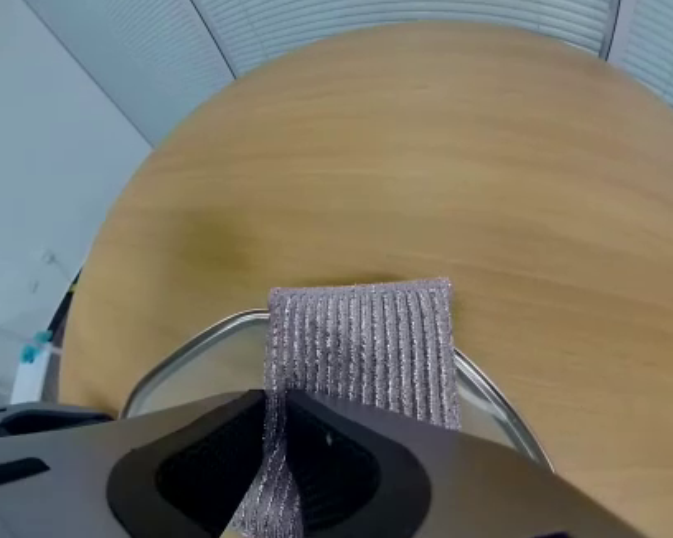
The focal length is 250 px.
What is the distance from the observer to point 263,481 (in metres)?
0.093

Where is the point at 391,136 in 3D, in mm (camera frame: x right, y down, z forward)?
(57, -126, 229)

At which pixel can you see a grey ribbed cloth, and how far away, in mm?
(371, 339), 112 mm

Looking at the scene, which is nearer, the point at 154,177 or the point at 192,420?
the point at 192,420

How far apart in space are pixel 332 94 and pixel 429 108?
128 mm

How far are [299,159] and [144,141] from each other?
5.890 feet

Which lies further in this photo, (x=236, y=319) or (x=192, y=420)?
(x=236, y=319)

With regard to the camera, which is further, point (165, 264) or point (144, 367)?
point (165, 264)

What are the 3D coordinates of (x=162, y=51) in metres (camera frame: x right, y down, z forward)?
(-0.620, -0.878, 0.634)

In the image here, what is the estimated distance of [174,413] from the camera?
6.7 cm

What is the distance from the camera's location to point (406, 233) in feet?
0.578

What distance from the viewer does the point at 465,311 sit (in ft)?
0.478

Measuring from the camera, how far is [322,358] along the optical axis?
0.112 metres

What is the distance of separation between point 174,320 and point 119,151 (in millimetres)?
1806

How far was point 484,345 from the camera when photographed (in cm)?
13.5

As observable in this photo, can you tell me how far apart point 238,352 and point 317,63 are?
467 mm

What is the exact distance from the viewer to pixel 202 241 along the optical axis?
0.690 ft

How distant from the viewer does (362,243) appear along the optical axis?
7.03 inches
